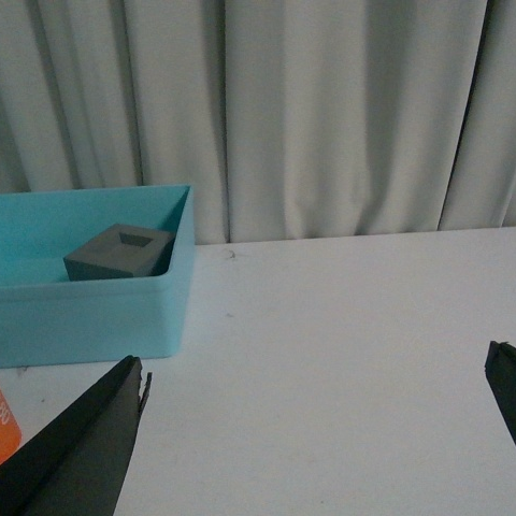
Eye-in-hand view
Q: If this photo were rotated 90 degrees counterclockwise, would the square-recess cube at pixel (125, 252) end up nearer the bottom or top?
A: bottom
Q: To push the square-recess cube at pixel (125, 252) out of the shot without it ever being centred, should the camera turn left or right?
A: right
